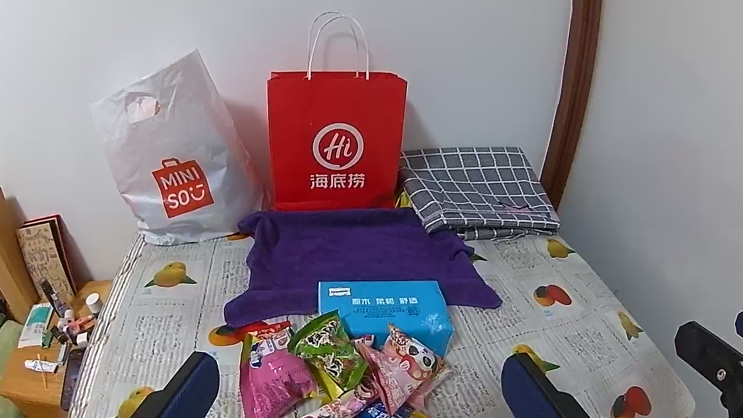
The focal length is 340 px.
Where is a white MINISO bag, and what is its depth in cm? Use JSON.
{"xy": [184, 174], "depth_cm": 48.3}
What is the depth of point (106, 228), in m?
0.64
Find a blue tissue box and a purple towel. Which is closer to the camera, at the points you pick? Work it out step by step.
Blue tissue box: pixel (368, 307), depth ≈ 39.1 cm
Purple towel: pixel (300, 249), depth ≈ 56.4 cm
Depths: 39.1 < 56.4
Closer: blue tissue box
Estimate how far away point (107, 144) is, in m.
0.41
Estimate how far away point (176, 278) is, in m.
0.48
